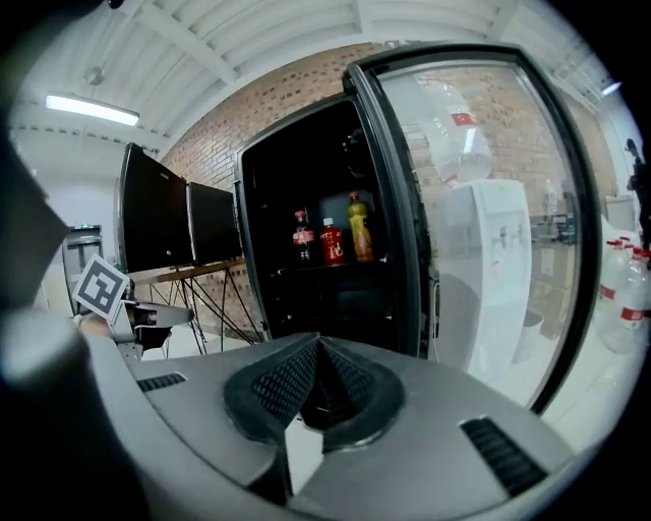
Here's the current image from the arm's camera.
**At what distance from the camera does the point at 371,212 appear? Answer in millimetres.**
539 mm

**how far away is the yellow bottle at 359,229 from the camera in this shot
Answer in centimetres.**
49.2 cm

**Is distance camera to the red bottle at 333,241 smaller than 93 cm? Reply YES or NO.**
YES

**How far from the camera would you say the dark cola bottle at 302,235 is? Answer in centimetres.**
42.1 cm

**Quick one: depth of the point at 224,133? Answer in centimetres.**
103.6 cm

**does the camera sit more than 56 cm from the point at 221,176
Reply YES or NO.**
YES

